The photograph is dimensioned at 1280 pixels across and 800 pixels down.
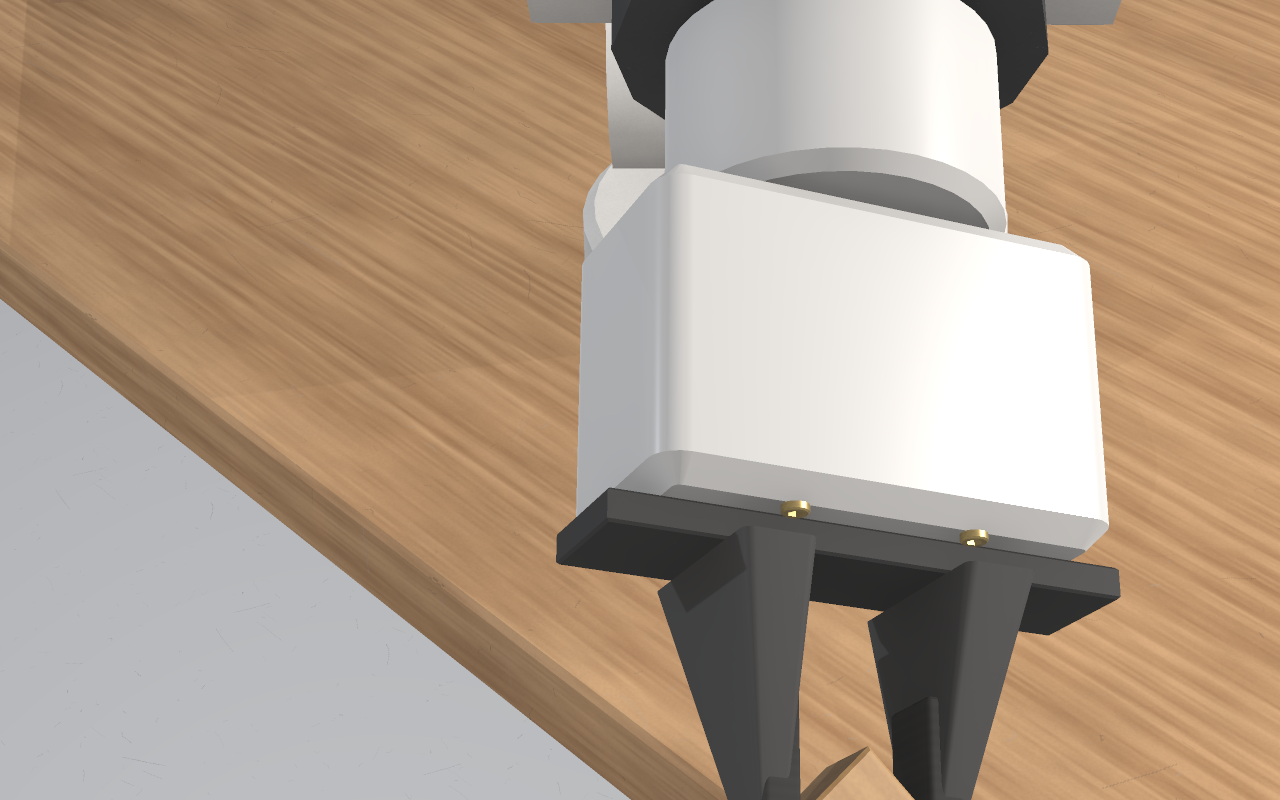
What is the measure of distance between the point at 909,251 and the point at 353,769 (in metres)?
1.35

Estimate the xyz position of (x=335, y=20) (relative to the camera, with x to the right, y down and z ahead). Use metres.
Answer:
(-0.129, -0.161, 0.970)

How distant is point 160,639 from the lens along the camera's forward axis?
71.63 inches

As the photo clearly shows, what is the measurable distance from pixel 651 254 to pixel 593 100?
0.53 metres

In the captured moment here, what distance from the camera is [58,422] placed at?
6.766ft

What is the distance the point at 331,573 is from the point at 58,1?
3.115 feet

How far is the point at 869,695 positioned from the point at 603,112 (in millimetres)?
344

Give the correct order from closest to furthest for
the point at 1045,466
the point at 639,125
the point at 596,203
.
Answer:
the point at 1045,466 → the point at 639,125 → the point at 596,203

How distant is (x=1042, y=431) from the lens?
400 millimetres

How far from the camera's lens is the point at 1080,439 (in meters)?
0.40

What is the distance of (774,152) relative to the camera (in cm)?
40.0

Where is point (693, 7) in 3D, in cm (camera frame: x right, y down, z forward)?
(1.0, -7.3, 42.8)

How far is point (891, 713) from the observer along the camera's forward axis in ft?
1.32

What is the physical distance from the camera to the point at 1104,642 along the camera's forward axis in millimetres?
641

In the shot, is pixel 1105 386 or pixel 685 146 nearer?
pixel 685 146

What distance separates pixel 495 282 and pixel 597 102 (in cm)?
13.6

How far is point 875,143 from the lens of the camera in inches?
15.66

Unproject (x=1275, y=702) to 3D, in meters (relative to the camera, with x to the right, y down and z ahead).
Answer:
(0.172, 0.082, 0.621)

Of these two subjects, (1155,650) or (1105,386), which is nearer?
(1155,650)

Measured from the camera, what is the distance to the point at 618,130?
2.303ft

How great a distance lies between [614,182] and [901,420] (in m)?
0.41

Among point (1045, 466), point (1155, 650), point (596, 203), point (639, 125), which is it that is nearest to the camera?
point (1045, 466)
